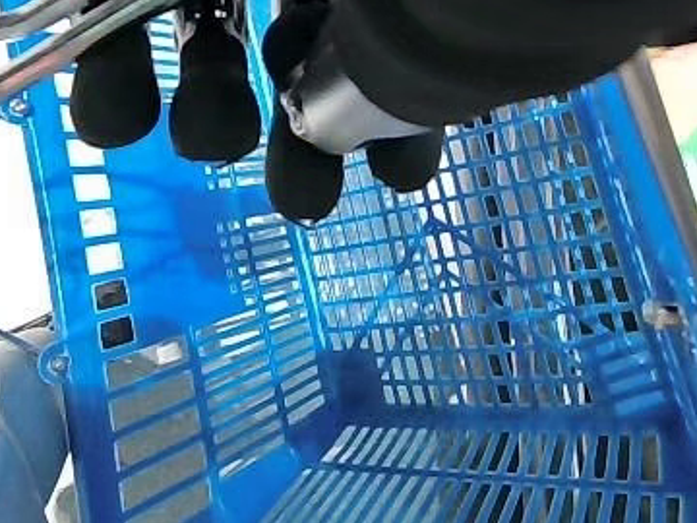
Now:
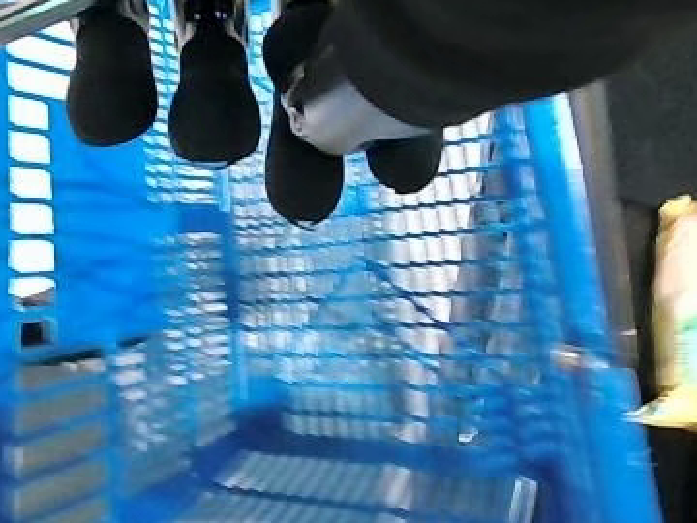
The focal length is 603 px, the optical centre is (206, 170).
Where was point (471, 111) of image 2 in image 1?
on the gripper
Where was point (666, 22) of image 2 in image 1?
on the gripper
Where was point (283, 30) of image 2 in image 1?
on the gripper
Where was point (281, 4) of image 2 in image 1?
on the gripper
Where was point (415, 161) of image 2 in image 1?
on the gripper
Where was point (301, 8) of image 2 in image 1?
on the gripper
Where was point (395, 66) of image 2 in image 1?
on the gripper
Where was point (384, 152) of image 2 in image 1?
on the gripper
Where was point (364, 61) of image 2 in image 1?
on the gripper
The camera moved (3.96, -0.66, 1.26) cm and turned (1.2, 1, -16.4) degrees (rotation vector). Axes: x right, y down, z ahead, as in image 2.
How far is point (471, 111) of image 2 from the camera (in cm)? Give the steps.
Match in image 1: it moves with the camera, so can't triangulate
Depth ~ 8.6 cm
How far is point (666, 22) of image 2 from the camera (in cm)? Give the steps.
Match in image 1: it moves with the camera, so can't triangulate
Depth ~ 6.3 cm
